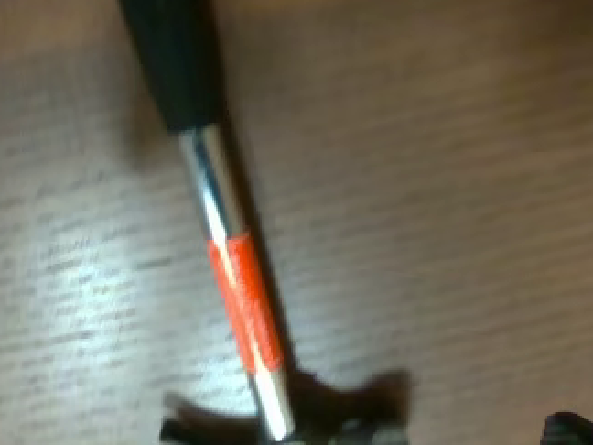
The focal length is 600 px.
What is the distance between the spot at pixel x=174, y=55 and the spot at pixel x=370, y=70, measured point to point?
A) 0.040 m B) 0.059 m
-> A)
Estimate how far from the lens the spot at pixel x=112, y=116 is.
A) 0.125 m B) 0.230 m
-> A)
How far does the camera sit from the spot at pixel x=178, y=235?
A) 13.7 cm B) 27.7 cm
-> A)
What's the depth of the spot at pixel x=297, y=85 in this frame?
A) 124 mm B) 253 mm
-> A)
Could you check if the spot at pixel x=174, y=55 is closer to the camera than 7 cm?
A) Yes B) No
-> B)
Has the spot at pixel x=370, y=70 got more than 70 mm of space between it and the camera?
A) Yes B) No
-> A)
